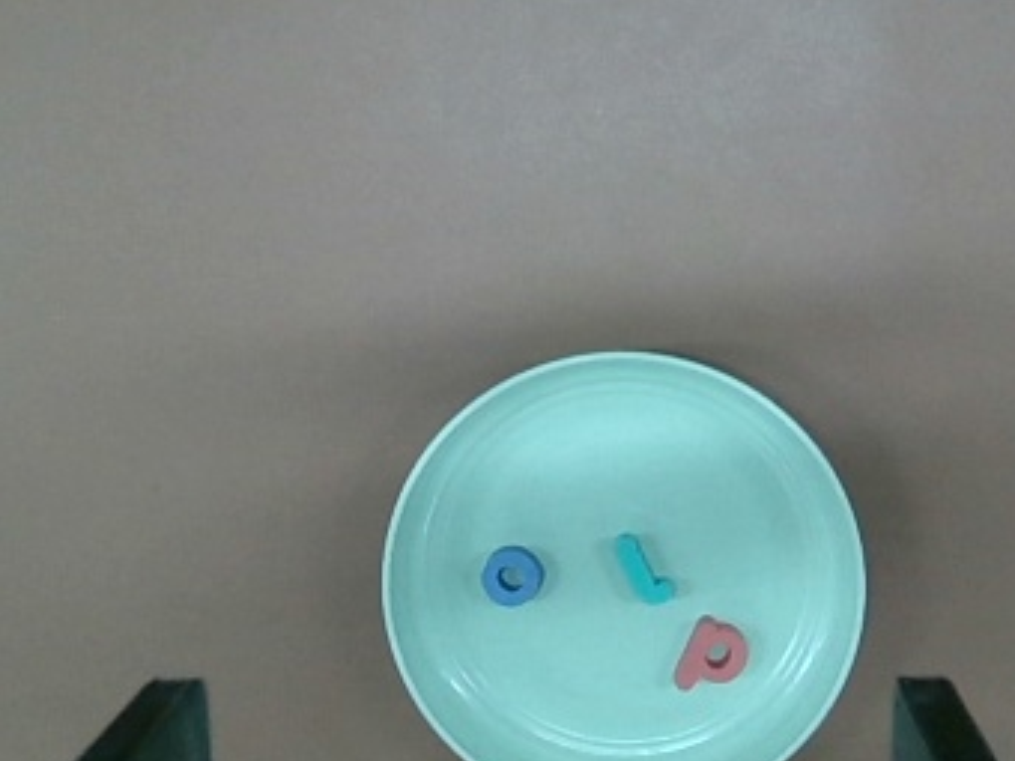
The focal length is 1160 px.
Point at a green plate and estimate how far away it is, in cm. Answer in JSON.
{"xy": [607, 699], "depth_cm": 49.9}
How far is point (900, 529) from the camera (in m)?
0.492
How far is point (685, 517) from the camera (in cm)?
49.1
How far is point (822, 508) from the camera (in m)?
0.475
